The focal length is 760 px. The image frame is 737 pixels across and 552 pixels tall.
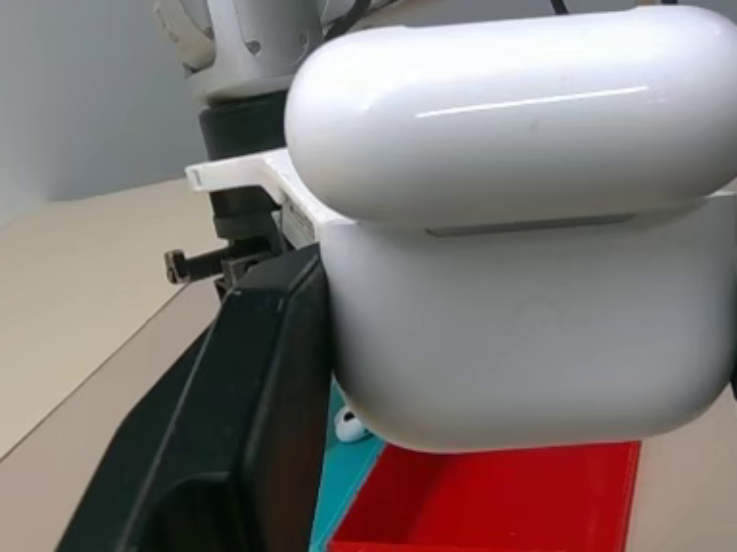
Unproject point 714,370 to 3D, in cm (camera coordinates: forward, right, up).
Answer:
(8.6, 4.1, -1.1)

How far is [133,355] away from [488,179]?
1.321 ft

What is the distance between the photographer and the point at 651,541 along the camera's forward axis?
20.7 cm

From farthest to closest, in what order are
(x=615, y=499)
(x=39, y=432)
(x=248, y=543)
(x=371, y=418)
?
(x=39, y=432)
(x=615, y=499)
(x=371, y=418)
(x=248, y=543)

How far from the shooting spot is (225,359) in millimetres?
74

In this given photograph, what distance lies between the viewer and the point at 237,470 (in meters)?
0.063

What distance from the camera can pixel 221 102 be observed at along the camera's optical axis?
27.6 cm

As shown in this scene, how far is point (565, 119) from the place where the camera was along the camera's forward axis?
0.230 feet

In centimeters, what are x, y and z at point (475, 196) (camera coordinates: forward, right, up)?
(7.5, 1.1, 0.8)

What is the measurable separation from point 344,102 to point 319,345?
31mm

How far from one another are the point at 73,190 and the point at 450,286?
0.875 meters

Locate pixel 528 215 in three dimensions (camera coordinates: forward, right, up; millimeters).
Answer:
(78, 17, 6)

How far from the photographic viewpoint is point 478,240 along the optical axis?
0.086m

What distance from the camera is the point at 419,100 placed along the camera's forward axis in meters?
0.072

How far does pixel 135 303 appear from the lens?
51.3 centimetres

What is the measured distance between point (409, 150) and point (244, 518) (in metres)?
0.036

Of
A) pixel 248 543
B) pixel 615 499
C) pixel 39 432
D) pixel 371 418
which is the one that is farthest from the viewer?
pixel 39 432

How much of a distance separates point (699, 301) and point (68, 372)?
42.0 cm

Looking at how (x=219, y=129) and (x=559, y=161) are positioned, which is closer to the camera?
(x=559, y=161)

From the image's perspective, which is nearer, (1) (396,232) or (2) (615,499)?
(1) (396,232)

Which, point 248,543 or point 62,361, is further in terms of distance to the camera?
point 62,361

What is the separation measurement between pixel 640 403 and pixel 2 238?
82.0cm

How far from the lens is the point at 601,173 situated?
7.2 cm
